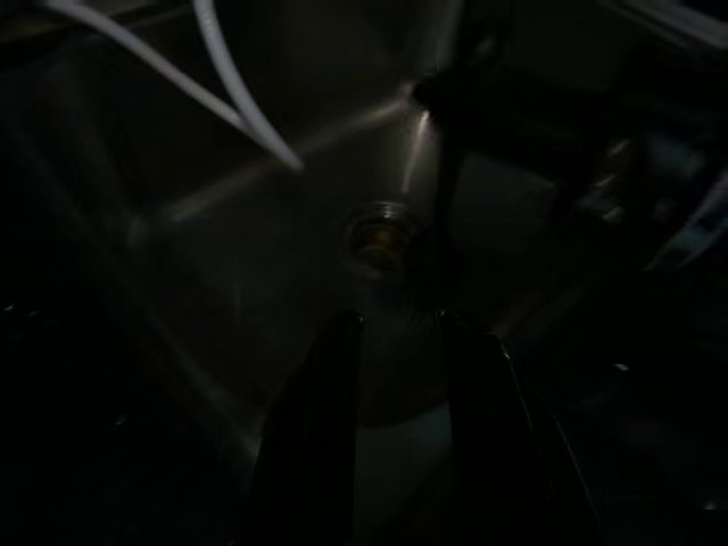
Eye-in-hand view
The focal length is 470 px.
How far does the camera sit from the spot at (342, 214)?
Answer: 48.5 cm.
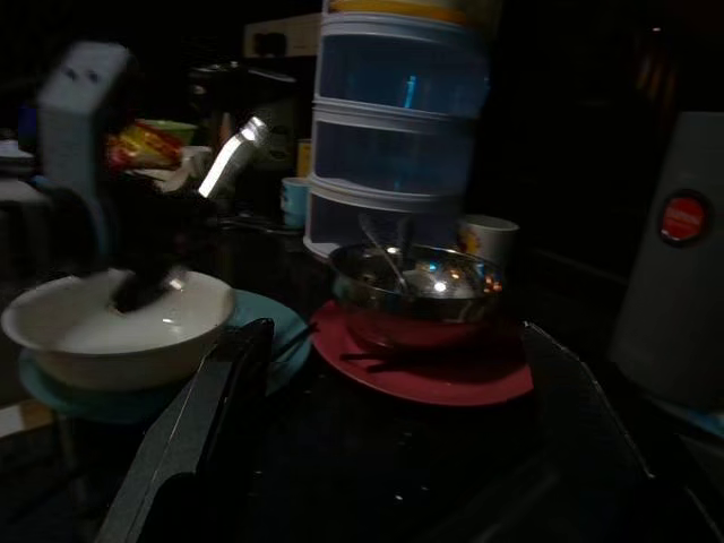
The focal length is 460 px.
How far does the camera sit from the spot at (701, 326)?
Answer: 37.0 cm.
